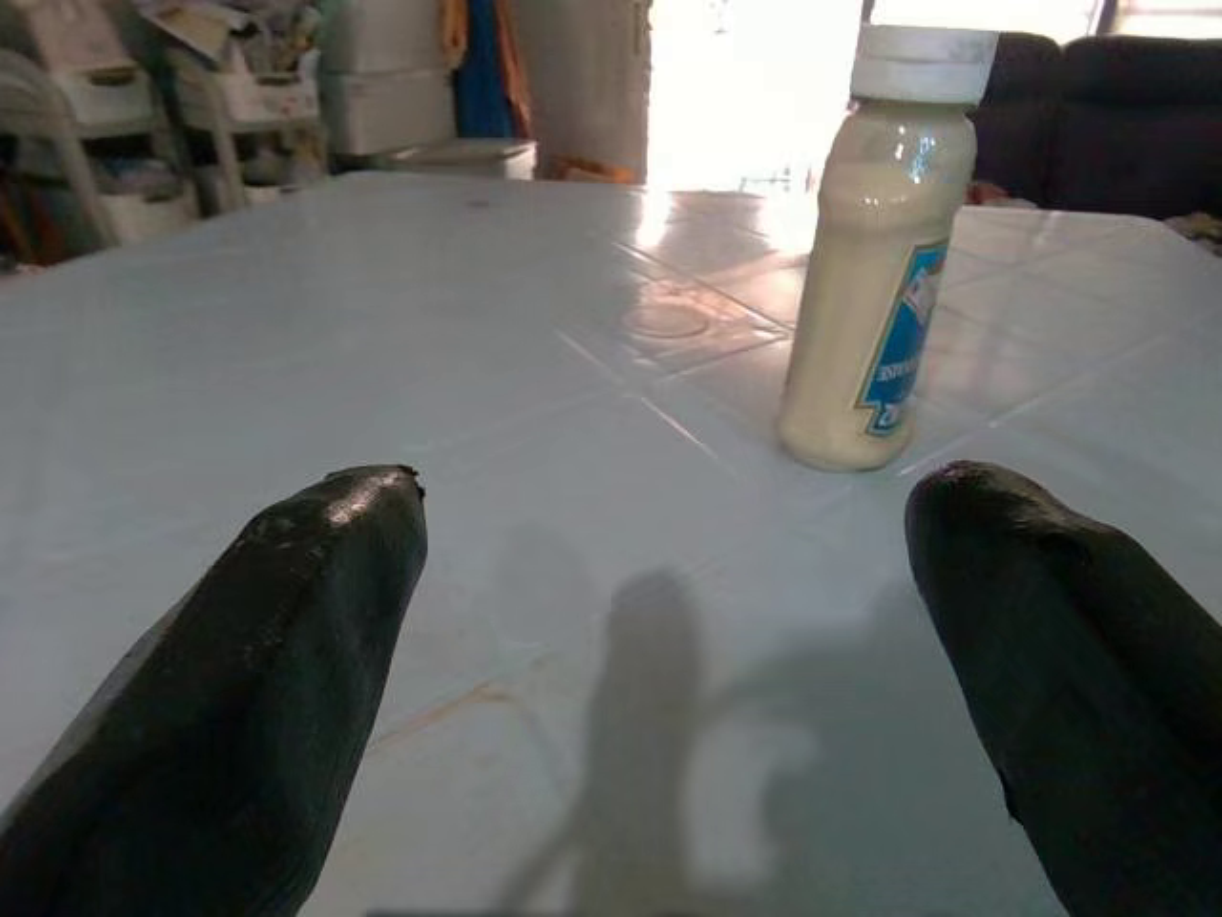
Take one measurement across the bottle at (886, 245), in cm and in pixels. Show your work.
True size: about 4.0 cm
Edge pixels: (818, 230), (943, 259)
Size in pixels = sqrt((943 - 818)^2 + (259 - 230)^2) = 128 px
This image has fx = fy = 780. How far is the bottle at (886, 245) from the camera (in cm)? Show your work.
Depth = focal length * true size / size in pixels = 780 * 4.0 / 128 = 24.4 cm
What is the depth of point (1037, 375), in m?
0.373
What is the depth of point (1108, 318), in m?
0.457
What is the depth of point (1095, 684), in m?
0.066
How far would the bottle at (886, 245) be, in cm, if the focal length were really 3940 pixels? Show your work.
Depth = focal length * true size / size in pixels = 3940 * 4.0 / 128 = 123.1 cm
